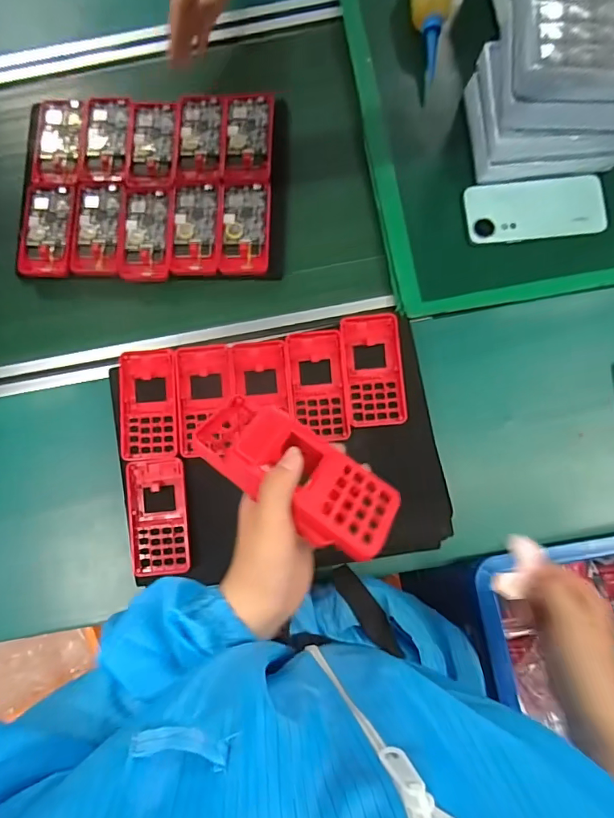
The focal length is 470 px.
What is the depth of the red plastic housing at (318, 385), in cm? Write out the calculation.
Opposite edges: (316, 330), (330, 440)
Real span ≈ 12.4 cm
Span in the image = sqrt((330 - 316)^2 + (440 - 330)^2) = 111 px
Distance = focal length * real span / span in the image = 470 * 12.4 / 111 = 52.5 cm
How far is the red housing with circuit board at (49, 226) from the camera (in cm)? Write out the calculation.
Opposite edges: (49, 188), (41, 278)
Real span ≈ 11.7 cm
Span in the image = sqrt((49 - 41)^2 + (278 - 188)^2) = 90 px
Distance = focal length * real span / span in the image = 470 * 11.7 / 90 = 61.1 cm
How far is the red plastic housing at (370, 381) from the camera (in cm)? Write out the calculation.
Opposite edges: (368, 314), (379, 427)
Real span ≈ 12.5 cm
Span in the image = sqrt((379 - 368)^2 + (427 - 314)^2) = 114 px
Distance = focal length * real span / span in the image = 470 * 12.5 / 114 = 51.5 cm
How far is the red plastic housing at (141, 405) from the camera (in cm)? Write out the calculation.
Opposite edges: (146, 351), (149, 459)
Real span ≈ 12.2 cm
Span in the image = sqrt((149 - 146)^2 + (459 - 351)^2) = 108 px
Distance = focal length * real span / span in the image = 470 * 12.2 / 108 = 53.1 cm
